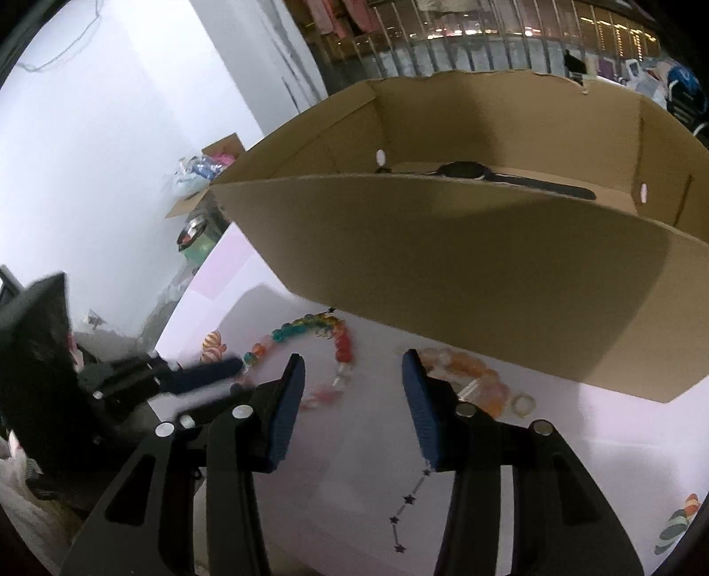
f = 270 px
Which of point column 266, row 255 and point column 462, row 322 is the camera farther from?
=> point column 266, row 255
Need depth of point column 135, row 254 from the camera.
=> around 1103 millimetres
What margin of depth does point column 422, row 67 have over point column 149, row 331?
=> around 365 millimetres
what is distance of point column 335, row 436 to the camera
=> around 145 millimetres
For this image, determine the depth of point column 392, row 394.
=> around 149 millimetres
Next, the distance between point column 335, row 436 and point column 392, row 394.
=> around 42 millimetres
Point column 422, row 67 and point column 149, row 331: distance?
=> around 2652 millimetres
